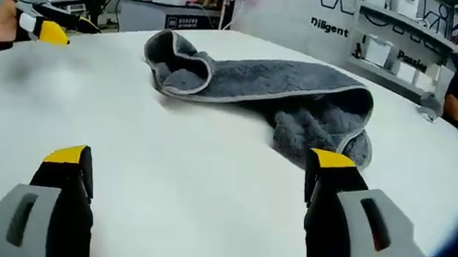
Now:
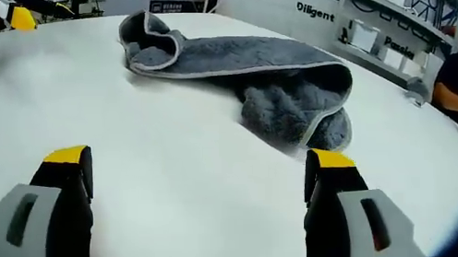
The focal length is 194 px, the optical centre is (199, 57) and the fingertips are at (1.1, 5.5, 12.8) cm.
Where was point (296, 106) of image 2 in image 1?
[323, 130]
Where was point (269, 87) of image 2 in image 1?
[298, 112]
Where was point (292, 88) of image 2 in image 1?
[318, 112]
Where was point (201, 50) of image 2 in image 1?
[231, 73]
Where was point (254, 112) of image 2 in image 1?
[285, 137]
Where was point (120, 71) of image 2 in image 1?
[149, 92]
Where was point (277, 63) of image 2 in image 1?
[305, 87]
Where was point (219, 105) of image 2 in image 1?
[251, 129]
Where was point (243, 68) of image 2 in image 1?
[274, 93]
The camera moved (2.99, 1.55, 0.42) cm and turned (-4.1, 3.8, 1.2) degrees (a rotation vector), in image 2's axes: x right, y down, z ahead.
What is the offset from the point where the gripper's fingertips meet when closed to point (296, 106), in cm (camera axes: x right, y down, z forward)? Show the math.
Same point in image 1: (323, 130)
Lens distortion: too large to triangulate
Depth by eye ≈ 21.1 cm
Right of the camera ≈ 11.8 cm
Down from the camera ≈ 5.9 cm
From the fingertips = (right, down, depth) − fingertips = (11.8, 5.9, 21.1) − (1.1, 5.5, 12.8) = (10.7, 0.4, 8.3) cm
Would closing now pinch that exact spot? no
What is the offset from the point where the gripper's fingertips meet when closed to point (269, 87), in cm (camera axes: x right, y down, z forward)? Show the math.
Same point in image 1: (298, 112)
Lens distortion: too large to triangulate
Depth by eye ≈ 26.0 cm
Right of the camera ≈ 9.9 cm
Down from the camera ≈ 4.3 cm
From the fingertips = (right, down, depth) − fingertips = (9.9, 4.3, 26.0) − (1.1, 5.5, 12.8) = (8.8, -1.2, 13.2) cm
Would closing now pinch that exact spot? no
